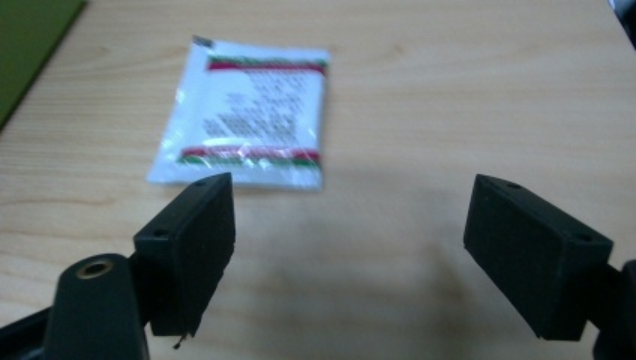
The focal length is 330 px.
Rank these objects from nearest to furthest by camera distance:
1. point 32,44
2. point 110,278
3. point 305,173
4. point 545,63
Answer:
point 110,278, point 305,173, point 545,63, point 32,44

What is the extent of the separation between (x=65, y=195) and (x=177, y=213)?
10.1 cm

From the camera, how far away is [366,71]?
161mm

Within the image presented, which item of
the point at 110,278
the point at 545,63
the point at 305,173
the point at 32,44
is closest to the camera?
the point at 110,278

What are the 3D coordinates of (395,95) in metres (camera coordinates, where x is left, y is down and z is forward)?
(-0.036, -0.039, 0.151)

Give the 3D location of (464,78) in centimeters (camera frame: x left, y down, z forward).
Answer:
(-6.9, -4.7, 15.3)

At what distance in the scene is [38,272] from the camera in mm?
123

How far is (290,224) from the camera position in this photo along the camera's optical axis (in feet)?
0.406

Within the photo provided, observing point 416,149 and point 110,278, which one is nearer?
point 110,278

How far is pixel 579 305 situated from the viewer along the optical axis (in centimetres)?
6.5

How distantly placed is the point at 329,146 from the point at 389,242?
48 millimetres

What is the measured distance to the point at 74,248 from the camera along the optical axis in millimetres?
126

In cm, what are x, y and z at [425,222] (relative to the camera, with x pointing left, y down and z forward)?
(-4.0, 1.6, 12.0)

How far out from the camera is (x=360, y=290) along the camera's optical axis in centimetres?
11.0

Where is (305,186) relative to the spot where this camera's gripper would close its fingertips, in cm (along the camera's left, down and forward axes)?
(1.4, -0.4, 1.7)

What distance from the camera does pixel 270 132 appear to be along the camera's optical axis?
0.450 ft

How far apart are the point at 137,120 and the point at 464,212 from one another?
0.152 meters

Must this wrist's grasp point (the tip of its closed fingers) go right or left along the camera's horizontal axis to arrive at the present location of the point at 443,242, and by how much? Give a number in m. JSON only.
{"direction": "right", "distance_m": 0.036}

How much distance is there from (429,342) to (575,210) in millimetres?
73

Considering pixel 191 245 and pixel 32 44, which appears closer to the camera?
pixel 191 245

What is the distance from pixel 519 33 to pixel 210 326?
19.4 centimetres

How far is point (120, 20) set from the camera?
0.664 feet

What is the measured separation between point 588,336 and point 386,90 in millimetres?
114

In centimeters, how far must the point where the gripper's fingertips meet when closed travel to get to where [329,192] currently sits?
1.8

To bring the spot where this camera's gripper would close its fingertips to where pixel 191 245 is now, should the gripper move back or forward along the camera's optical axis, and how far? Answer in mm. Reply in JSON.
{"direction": "back", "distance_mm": 42}

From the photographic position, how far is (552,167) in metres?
0.127

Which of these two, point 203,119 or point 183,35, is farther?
point 183,35
